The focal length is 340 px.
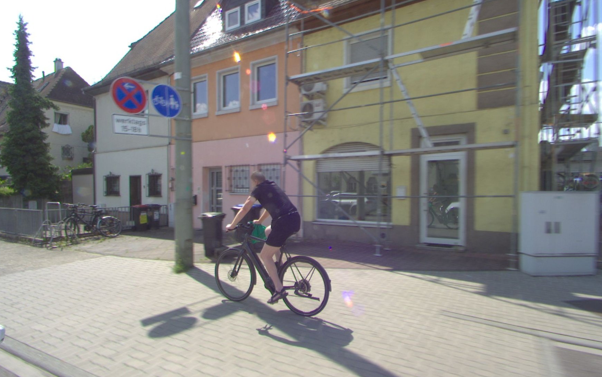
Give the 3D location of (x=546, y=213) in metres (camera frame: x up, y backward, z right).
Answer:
(-0.41, -5.75, 4.22)

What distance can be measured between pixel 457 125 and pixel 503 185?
163cm

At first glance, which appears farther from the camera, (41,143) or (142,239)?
(41,143)

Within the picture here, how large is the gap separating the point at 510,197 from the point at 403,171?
9.03 feet

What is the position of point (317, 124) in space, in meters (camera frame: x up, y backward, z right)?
(1.76, -9.76, 0.48)

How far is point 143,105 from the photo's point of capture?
592 cm

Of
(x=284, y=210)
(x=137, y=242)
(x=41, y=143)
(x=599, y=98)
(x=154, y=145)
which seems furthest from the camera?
(x=41, y=143)

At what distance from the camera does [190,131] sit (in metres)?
6.66

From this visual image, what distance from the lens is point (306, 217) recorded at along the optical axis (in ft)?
12.9

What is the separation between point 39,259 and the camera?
7743mm

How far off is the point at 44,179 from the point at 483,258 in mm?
20499

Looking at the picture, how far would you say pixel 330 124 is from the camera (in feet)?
32.2

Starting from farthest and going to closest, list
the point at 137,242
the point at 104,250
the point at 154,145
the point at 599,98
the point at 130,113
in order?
the point at 154,145
the point at 137,242
the point at 104,250
the point at 599,98
the point at 130,113

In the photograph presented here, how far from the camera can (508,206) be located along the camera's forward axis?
7.33 meters

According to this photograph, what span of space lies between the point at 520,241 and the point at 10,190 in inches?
848

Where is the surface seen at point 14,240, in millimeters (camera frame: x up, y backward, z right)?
(-1568, -10673, -8974)

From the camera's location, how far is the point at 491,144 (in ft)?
24.6

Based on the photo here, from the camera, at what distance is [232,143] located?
38.9ft

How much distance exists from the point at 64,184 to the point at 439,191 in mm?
19574

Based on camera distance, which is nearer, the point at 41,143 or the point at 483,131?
the point at 483,131

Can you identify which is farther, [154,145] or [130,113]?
[154,145]

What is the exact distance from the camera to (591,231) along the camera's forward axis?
5788 mm

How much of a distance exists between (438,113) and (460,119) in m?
0.54
